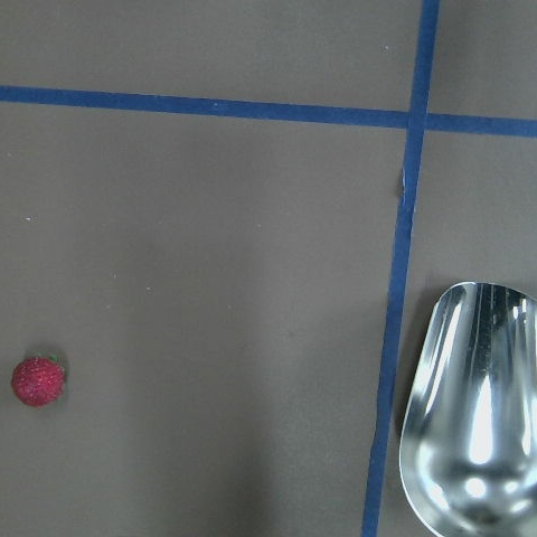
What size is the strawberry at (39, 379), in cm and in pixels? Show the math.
Real size ≈ 3.5 cm
Edges: (39, 354), (39, 407)
Apparent size = 407 - 354 = 53 px
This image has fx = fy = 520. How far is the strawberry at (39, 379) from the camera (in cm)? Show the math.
Depth = focal length × real size / apparent size = 520 × 3.5 / 53 = 34.3 cm
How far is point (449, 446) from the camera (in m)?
0.32
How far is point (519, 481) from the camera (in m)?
0.32
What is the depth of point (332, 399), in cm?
33.8
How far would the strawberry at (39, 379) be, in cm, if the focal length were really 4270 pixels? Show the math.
Depth = focal length × real size / apparent size = 4270 × 3.5 / 53 = 282.0 cm
